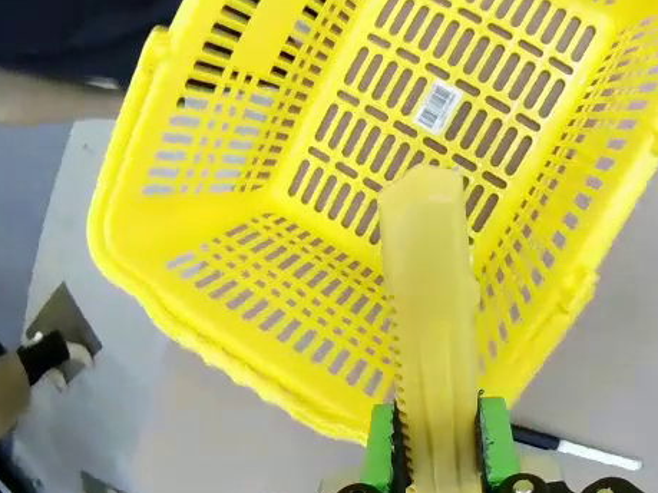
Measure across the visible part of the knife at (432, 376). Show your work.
Real span ≈ 2.1 cm
Edges: (398, 380), (477, 371)
Apparent span = √((477 - 398)² + (380 - 371)²) = 80 px
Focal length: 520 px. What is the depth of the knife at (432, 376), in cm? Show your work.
Depth = focal length · real span / apparent span = 520 · 2.1 / 80 = 13.7 cm
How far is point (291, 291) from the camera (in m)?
0.346
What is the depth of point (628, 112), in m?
0.249
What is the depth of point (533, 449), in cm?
45.7
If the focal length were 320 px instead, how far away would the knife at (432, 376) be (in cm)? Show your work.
Depth = focal length · real span / apparent span = 320 · 2.1 / 80 = 8.4 cm
